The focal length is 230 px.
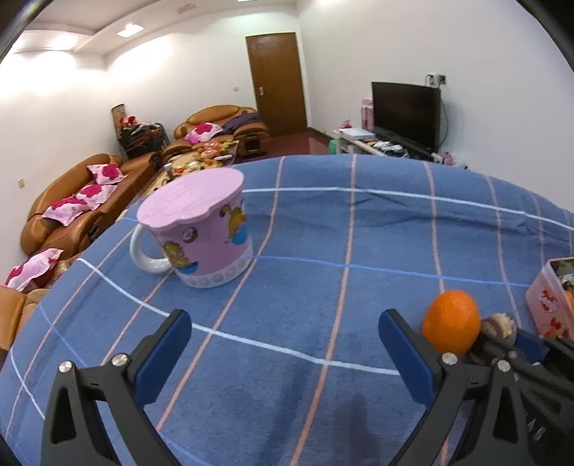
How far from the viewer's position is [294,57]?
10.607 ft

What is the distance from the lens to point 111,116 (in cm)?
281.1

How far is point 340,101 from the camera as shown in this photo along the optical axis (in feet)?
8.496

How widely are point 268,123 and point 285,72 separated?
1070 millimetres

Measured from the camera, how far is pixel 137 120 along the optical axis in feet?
10.091

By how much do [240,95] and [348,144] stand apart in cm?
260.0

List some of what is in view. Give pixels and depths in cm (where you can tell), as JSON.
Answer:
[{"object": "pink cartoon mug", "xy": [202, 230], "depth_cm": 16.1}, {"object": "blue checked cloth", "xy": [327, 223], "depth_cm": 23.7}, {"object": "tin box", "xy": [545, 301]}]

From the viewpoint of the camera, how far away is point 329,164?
0.830 ft

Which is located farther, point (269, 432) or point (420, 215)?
point (420, 215)

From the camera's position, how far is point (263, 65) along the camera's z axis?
10.527 feet

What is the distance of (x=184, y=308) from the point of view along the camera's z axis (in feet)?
0.582

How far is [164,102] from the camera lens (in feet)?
10.136

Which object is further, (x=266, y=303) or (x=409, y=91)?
(x=409, y=91)

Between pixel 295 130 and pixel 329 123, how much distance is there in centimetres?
106.4

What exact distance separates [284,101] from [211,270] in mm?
4283

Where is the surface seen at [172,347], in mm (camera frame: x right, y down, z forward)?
(-49, 48, 79)

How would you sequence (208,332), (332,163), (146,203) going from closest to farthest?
(208,332)
(146,203)
(332,163)

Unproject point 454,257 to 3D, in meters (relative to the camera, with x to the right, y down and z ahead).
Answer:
(0.167, 0.021, 0.180)
